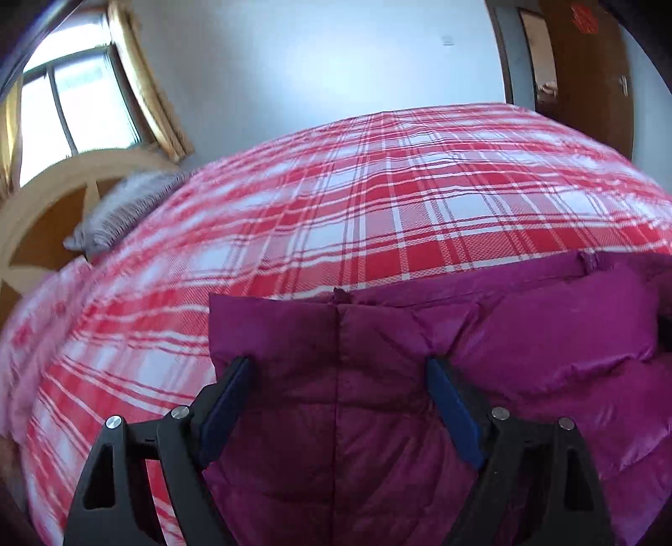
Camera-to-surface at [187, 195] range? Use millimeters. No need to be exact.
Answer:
711
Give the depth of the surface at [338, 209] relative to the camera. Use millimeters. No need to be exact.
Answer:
307
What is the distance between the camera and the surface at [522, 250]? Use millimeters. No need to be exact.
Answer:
179
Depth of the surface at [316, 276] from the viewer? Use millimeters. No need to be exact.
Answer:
233
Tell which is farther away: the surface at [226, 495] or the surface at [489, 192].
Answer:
surface at [489, 192]
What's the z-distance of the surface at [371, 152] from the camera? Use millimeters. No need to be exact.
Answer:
446
